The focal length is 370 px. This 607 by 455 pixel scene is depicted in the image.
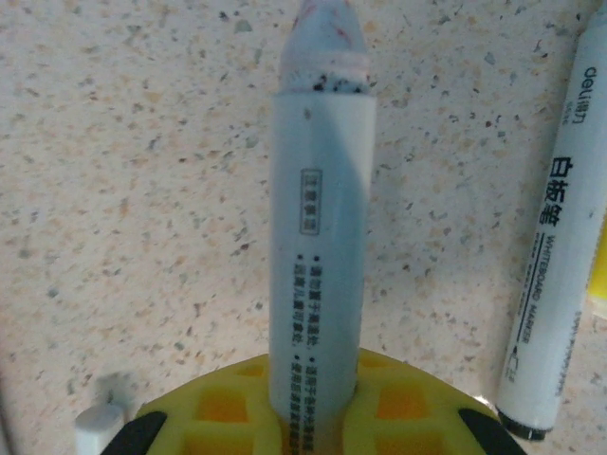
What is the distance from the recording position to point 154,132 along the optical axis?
0.401 feet

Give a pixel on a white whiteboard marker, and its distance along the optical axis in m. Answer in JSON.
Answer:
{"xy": [555, 257], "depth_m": 0.098}

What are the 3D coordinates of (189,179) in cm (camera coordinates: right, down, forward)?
(-3.8, -1.7, 12.3)

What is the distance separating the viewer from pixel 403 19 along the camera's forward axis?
10.9 cm

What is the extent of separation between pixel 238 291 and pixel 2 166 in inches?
3.77

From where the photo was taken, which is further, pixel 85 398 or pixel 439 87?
pixel 85 398

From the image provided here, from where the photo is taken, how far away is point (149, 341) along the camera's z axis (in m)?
0.131

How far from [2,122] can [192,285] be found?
88 mm

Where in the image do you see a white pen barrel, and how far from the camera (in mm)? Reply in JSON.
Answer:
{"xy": [318, 246], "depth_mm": 57}

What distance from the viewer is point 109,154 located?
0.410 ft

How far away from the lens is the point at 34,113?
4.99 inches

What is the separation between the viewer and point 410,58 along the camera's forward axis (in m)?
0.110

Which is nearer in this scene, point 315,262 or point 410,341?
point 315,262

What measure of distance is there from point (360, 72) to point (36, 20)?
12.8 centimetres

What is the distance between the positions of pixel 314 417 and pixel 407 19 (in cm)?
10.9

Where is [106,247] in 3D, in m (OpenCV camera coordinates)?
(-0.069, 0.006, 0.129)

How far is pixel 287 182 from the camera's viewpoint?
0.057 m

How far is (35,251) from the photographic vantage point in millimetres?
133

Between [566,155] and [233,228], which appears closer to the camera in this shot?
[566,155]
